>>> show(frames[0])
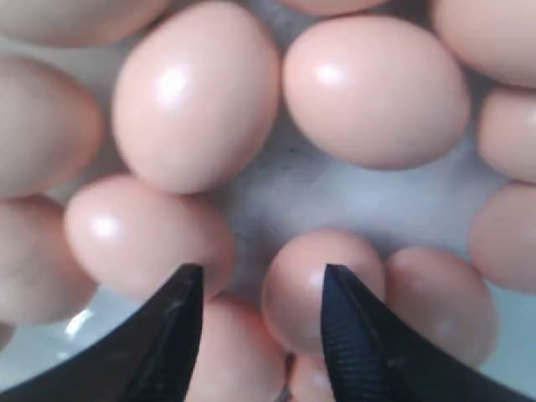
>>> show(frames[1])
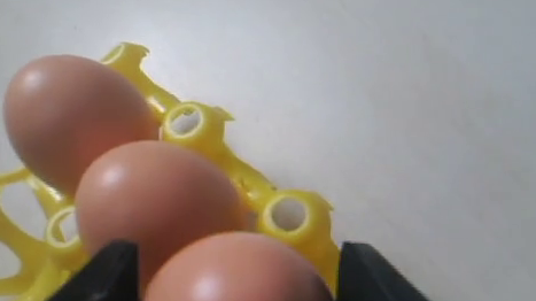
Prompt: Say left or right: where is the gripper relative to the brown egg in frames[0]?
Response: left

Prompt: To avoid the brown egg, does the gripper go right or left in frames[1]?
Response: right

